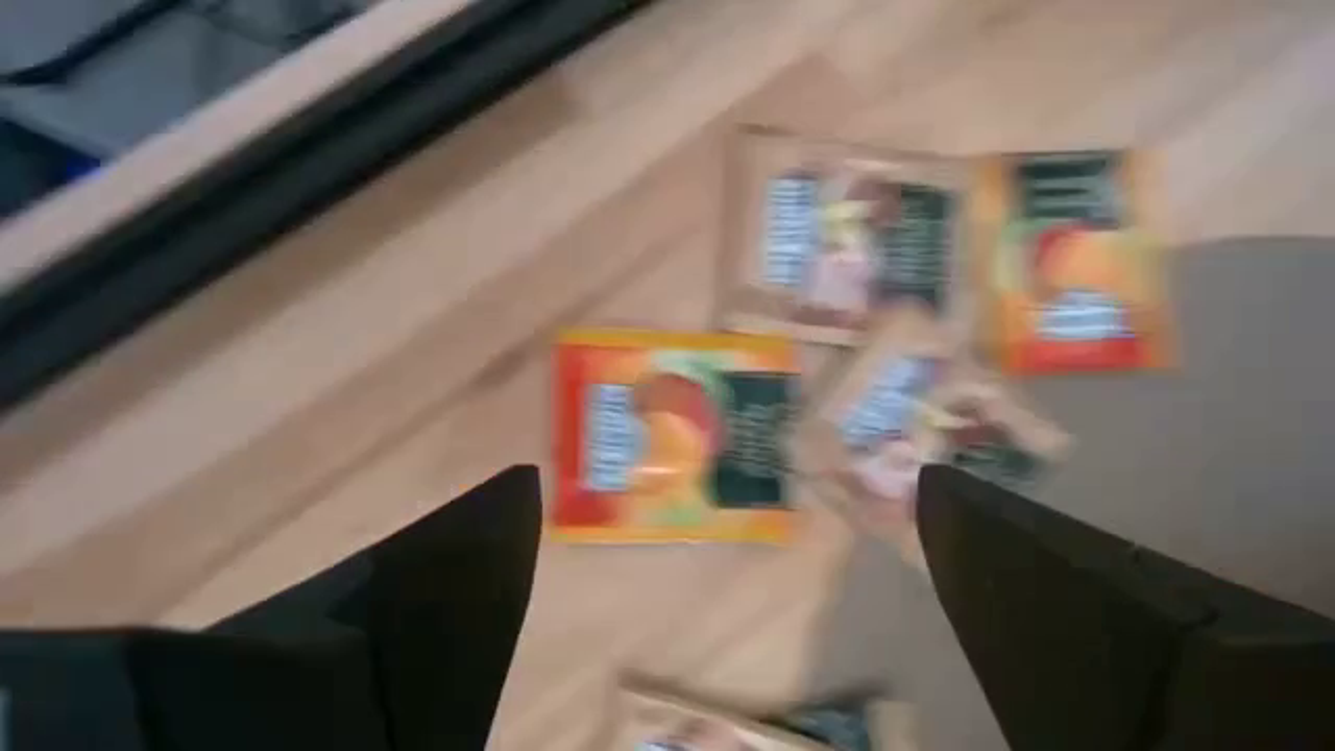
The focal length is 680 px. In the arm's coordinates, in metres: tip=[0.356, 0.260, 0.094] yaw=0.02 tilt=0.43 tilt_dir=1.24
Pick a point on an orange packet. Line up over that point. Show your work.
Orange packet: at (672, 434)
Where the gripper would land: (656, 461)
Gap right in the picture ≈ 0.005 m
Gap up in the picture ≈ 0.008 m
Picture right, in the arm's axes = (cos(yaw), sin(yaw)) = (cos(0.02), sin(0.02)) = (1.000, 0.020)
Picture up, in the arm's axes = (-sin(yaw), cos(yaw)) = (-0.020, 1.000)
Move = gap right × picture right + gap up × picture up = 0.005 × (1.000, 0.020) + 0.008 × (-0.020, 1.000) = (0.005, 0.008) m
Goal = tip + move = (0.356, 0.260) + (0.005, 0.008) = (0.361, 0.268) m
Distance to move = √(0.005² + 0.008²) = 0.009 m
Lined up already (within 0.02 m)? 0.009 < 0.02, so yes
